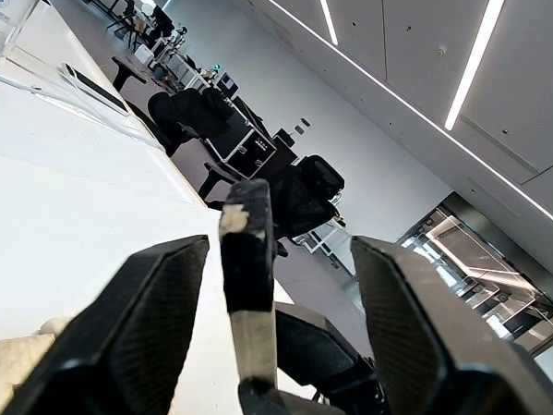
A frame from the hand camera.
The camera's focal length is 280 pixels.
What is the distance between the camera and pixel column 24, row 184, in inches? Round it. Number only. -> 13
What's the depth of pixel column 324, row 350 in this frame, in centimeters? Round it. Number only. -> 13
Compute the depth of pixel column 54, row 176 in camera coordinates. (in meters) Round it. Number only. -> 0.38
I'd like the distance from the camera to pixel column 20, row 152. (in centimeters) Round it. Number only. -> 37
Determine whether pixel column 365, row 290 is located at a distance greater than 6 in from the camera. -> No
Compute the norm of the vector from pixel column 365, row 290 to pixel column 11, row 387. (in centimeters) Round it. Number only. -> 23
